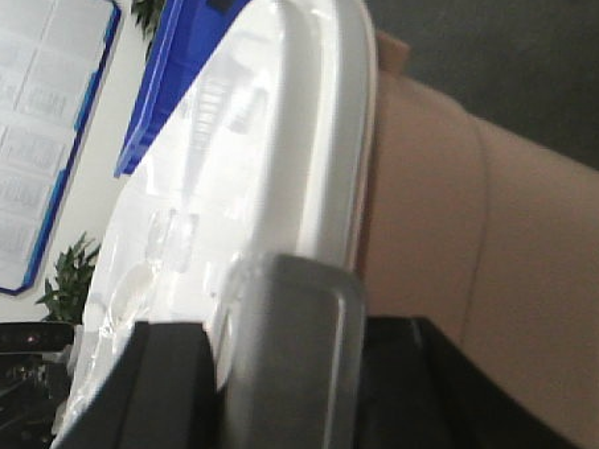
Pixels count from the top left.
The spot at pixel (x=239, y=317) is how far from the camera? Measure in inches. about 3.9 in
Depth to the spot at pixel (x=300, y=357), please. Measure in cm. about 9.5 cm
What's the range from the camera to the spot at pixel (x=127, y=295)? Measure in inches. about 8.1 in
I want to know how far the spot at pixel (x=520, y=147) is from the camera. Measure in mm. about 165 mm
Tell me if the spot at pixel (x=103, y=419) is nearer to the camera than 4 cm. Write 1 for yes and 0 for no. 0
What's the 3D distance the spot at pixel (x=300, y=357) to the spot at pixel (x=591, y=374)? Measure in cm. about 8.6 cm
